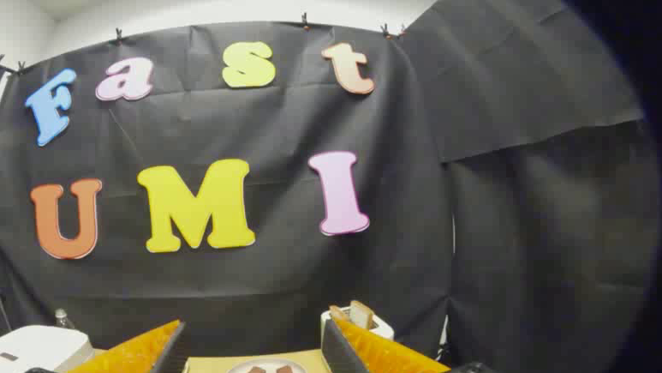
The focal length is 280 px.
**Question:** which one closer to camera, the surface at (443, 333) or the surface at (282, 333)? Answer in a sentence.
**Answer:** Weighing the surface at (443, 333) against the surface at (282, 333) for camera distance, the nearer is the surface at (282, 333).

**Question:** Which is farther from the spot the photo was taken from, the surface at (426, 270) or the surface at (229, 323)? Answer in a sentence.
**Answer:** Between the surface at (426, 270) and the surface at (229, 323), the greater distance from the camera belongs to the surface at (426, 270).

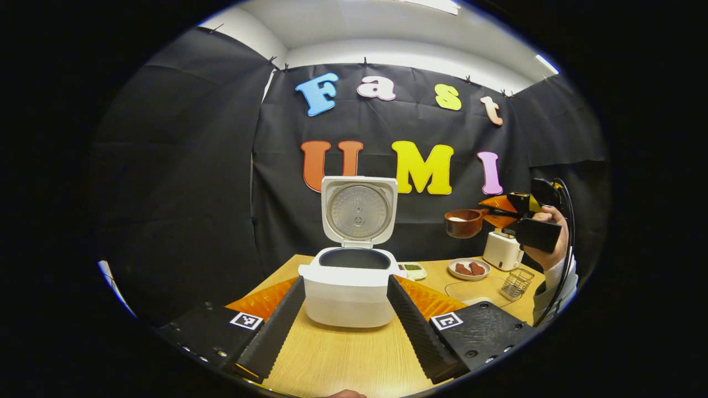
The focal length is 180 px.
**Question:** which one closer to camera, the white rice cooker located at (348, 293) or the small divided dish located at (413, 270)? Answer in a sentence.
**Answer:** Weighing the white rice cooker located at (348, 293) against the small divided dish located at (413, 270) for camera distance, the nearer is the white rice cooker.

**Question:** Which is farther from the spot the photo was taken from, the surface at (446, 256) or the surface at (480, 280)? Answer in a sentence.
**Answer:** Between the surface at (446, 256) and the surface at (480, 280), the greater distance from the camera belongs to the surface at (446, 256).

